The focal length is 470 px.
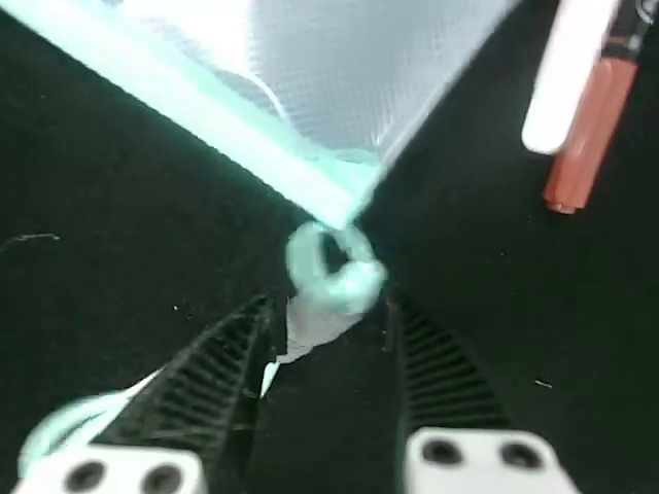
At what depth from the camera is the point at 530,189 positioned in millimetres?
140

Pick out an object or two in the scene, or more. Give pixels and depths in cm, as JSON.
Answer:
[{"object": "pens", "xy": [592, 113], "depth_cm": 13.0}]

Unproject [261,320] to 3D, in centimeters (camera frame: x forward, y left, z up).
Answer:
(11.6, 1.6, -2.0)

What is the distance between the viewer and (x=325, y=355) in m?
0.155

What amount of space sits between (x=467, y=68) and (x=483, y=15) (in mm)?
13

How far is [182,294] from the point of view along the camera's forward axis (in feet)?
0.481

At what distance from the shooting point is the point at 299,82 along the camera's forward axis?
128mm

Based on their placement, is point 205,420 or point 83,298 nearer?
point 205,420

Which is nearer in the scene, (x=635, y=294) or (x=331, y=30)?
(x=331, y=30)

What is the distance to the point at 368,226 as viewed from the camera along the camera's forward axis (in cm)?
14.2

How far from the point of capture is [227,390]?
0.094 metres

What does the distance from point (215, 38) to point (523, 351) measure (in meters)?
0.136

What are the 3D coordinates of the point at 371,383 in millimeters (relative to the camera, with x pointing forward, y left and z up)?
(159, -16, -49)

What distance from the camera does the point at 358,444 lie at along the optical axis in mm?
167

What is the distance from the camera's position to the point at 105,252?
0.464 feet

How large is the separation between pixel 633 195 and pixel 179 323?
14.5 cm

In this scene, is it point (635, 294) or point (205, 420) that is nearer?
point (205, 420)

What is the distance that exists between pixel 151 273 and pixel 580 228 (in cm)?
13.2
